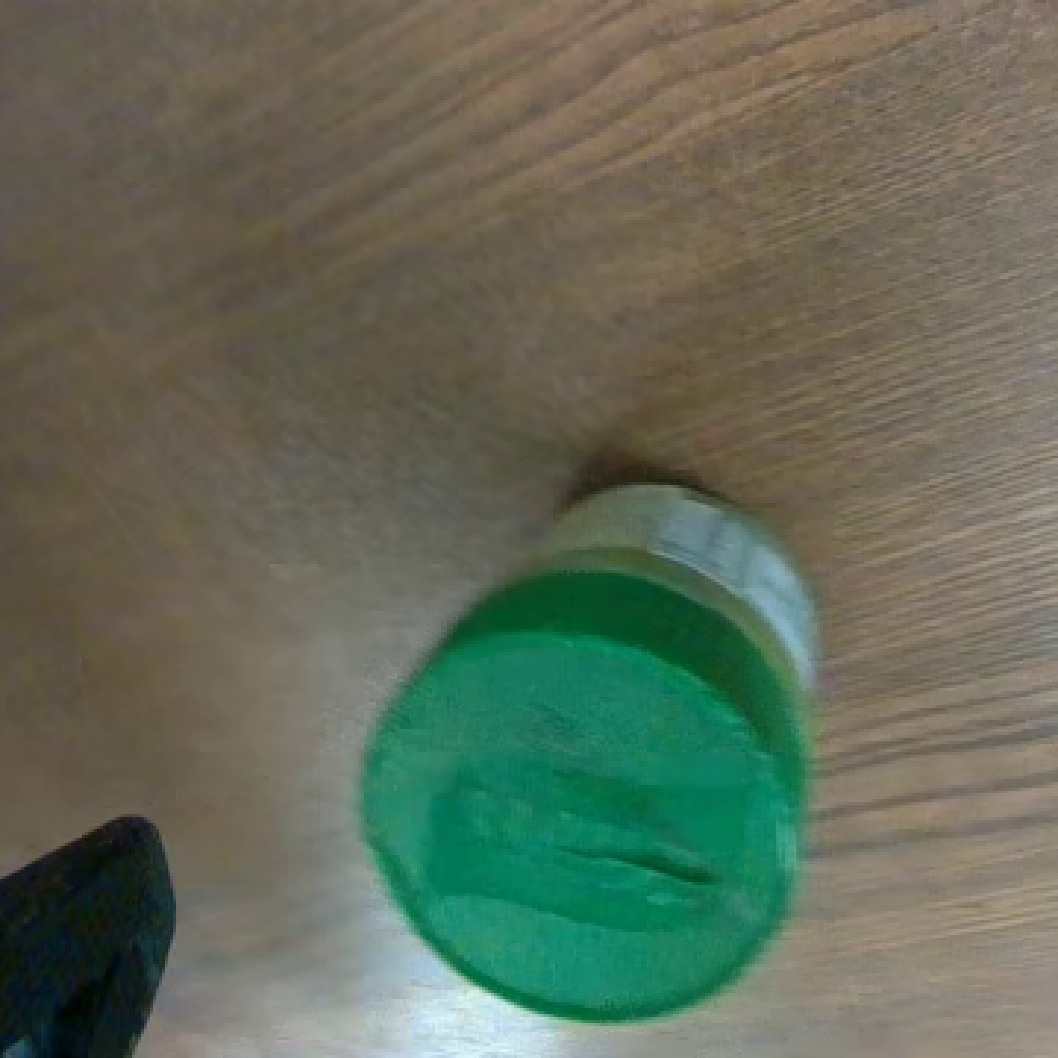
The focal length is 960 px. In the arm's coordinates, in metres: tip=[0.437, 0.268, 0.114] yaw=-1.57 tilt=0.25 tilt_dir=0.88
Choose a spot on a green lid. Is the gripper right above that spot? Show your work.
Green lid: at (583, 762)
Going straight down, the gripper lands at: (687, 720)
Error right in the image ≈ -0.014 m
Error up in the image ≈ -0.007 m
Image right, in the arm's axes = (cos(yaw), sin(yaw)) = (cos(-1.57), sin(-1.57)) = (0.001, -1.000)
Image up, in the arm's axes = (-sin(yaw), cos(yaw)) = (1.000, 0.001)
Move = error right × image right + error up × image up = -0.014 × (0.001, -1.000) + (-0.007) × (1.000, 0.001) = (-0.007, 0.014) m
Target = tip + move = (0.437, 0.268) + (-0.007, 0.014) = (0.430, 0.282) m
Length of the move = √((-0.007)² + 0.014²) = 0.016 m
Lined up (within 0.02 m)? 0.016 < 0.02, so yes
